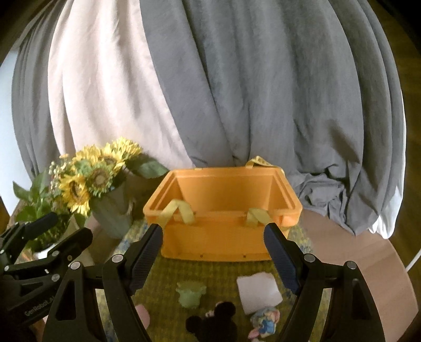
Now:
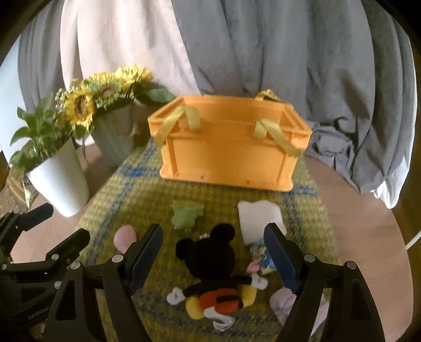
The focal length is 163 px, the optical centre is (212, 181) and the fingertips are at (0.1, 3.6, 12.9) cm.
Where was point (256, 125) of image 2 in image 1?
[247, 217]
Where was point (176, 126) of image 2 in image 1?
[171, 220]
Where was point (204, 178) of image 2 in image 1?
[203, 257]
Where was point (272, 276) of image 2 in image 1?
[271, 338]
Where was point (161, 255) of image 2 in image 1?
[174, 328]
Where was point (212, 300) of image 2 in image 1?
out of view
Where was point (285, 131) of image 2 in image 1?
[275, 215]
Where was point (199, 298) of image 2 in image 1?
out of view
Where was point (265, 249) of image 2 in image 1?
[262, 318]
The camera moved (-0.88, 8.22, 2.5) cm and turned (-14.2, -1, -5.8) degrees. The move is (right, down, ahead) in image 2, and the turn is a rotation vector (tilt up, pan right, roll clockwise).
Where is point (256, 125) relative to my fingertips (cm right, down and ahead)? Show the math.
Same point in image 1: (247, 217)
Lens distortion: too large to triangulate
Depth: about 22.6 cm
Right of the camera: about 6.5 cm
Down from the camera: about -8.2 cm
From the fingertips = (right, down, depth) - fingertips = (6.5, -8.2, 22.6) - (0.1, 3.6, 12.9) = (6.4, -11.8, 9.7) cm
Is that point where the fingertips would close? no
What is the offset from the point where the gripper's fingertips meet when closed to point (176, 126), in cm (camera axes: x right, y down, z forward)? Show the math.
Same point in image 1: (171, 220)
Lens distortion: too large to triangulate
Depth: about 25.7 cm
Right of the camera: about -6.2 cm
Down from the camera: about -9.1 cm
From the fingertips = (right, down, depth) - fingertips = (-6.2, -9.1, 25.7) - (0.1, 3.6, 12.9) = (-6.3, -12.7, 12.8) cm
Is that point where the fingertips would close? no
